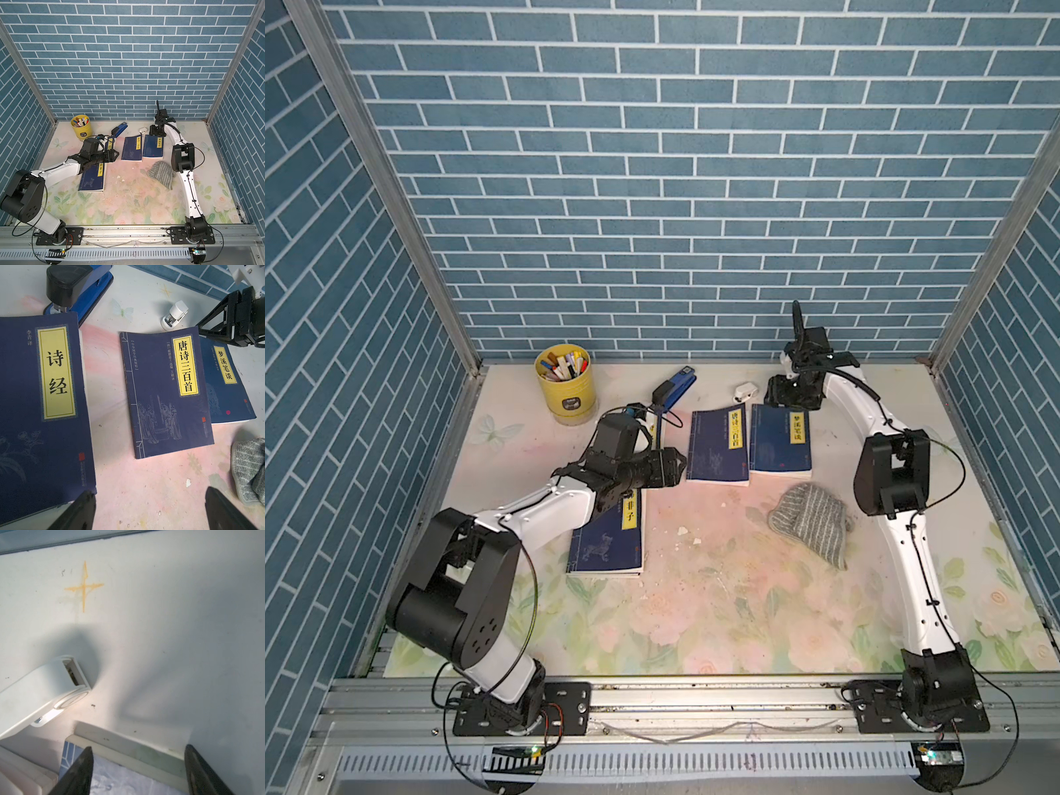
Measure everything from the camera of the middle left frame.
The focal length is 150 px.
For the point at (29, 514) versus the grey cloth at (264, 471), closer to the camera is the point at (29, 514).
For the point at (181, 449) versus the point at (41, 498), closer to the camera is the point at (41, 498).
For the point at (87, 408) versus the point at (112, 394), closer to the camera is the point at (87, 408).
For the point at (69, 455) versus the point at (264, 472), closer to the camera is the point at (69, 455).
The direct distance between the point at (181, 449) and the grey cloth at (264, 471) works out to 171 millimetres.
